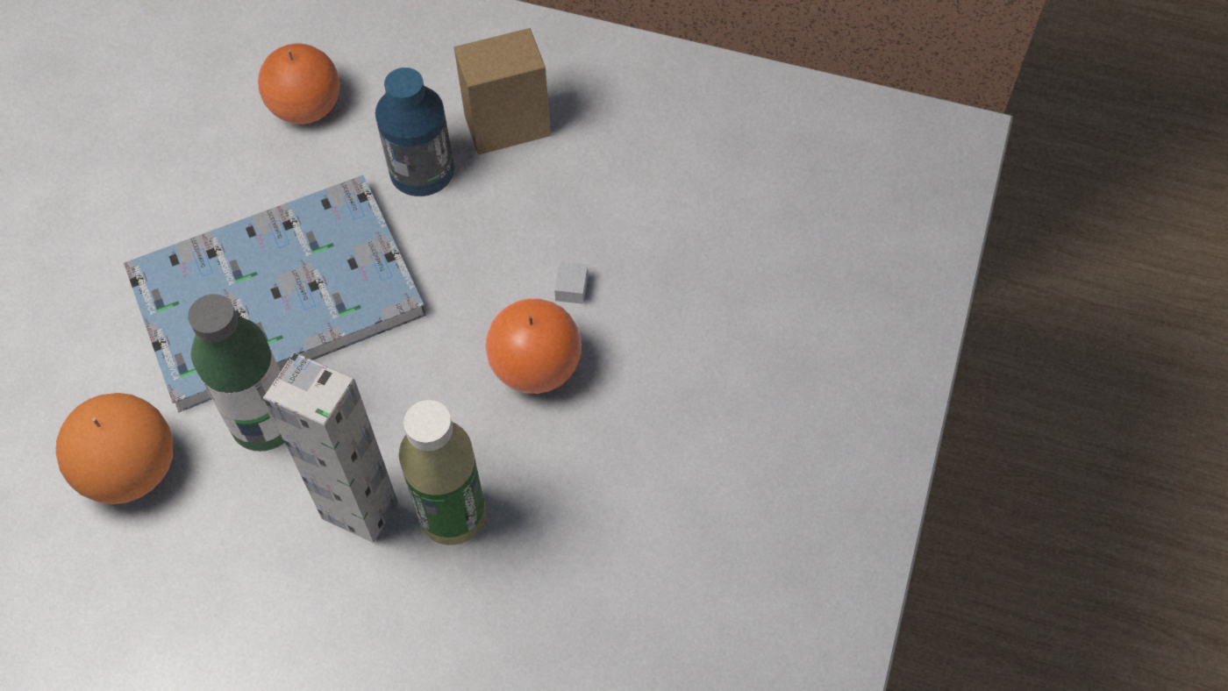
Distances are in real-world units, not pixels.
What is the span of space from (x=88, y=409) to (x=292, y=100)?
0.32 metres

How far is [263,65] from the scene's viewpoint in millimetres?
1186

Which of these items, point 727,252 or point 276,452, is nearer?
point 276,452

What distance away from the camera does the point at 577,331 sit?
1066 millimetres

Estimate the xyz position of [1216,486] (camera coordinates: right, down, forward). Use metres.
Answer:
(0.725, 0.169, 1.716)

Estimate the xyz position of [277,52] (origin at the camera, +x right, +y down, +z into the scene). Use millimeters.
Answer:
(-279, -244, 1185)

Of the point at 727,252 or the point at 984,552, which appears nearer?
the point at 727,252

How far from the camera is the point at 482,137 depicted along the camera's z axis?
118.5 cm

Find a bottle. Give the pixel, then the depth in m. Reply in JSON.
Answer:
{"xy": [235, 370], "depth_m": 0.969}

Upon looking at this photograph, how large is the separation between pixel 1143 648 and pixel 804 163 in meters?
0.79

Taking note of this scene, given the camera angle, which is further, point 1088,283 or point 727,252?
point 1088,283

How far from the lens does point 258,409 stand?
1.02 meters

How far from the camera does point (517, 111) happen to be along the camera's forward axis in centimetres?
117.1

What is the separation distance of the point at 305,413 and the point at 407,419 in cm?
7.1

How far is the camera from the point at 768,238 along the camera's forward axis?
116.1 cm

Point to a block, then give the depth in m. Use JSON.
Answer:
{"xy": [571, 282], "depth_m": 1.122}

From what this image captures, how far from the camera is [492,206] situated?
3.864 ft

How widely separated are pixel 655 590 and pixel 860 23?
2.292 ft

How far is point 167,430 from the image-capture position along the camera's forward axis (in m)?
1.03
